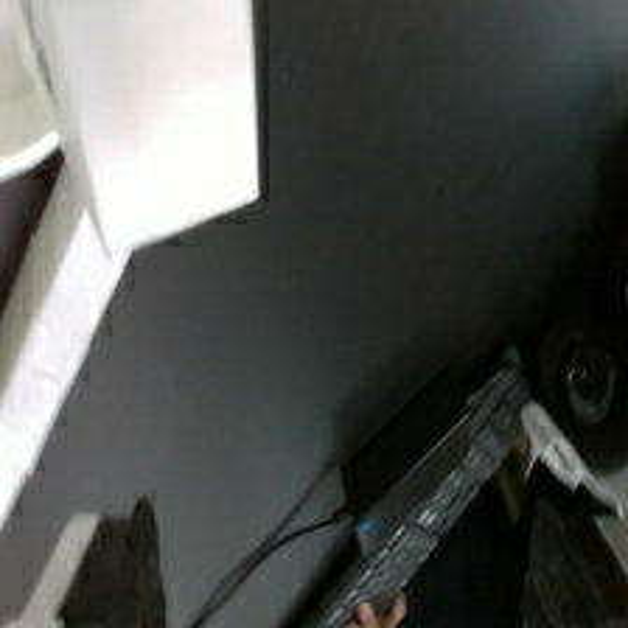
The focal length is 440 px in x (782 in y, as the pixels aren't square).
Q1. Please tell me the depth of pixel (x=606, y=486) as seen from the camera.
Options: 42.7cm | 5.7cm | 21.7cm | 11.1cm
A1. 42.7cm

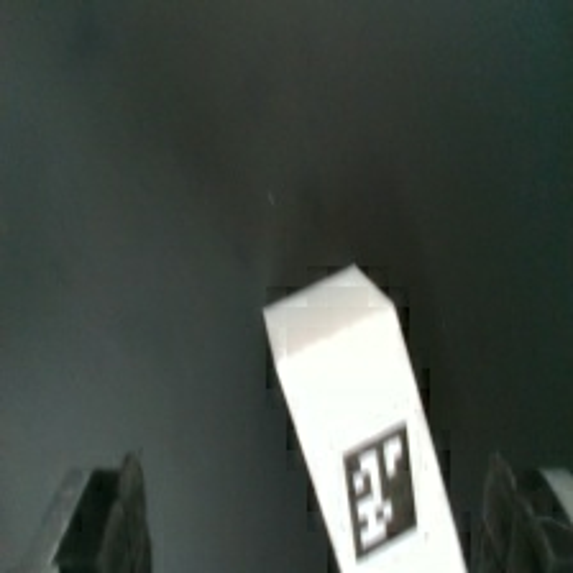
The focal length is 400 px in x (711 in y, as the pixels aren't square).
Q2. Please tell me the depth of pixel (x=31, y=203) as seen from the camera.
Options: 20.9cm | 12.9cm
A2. 12.9cm

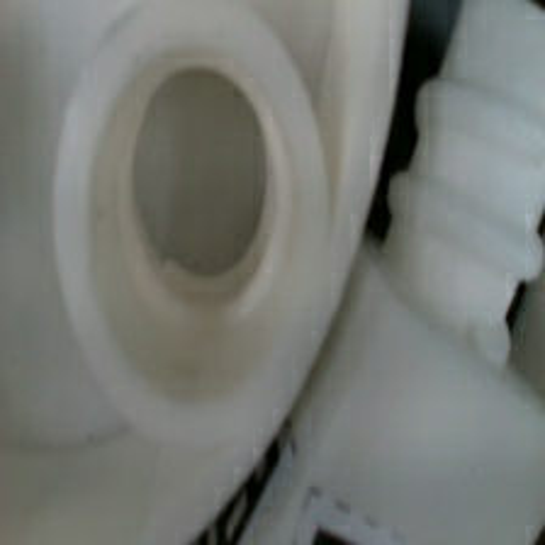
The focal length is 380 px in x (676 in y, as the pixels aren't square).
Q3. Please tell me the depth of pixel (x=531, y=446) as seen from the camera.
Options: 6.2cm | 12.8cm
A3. 6.2cm

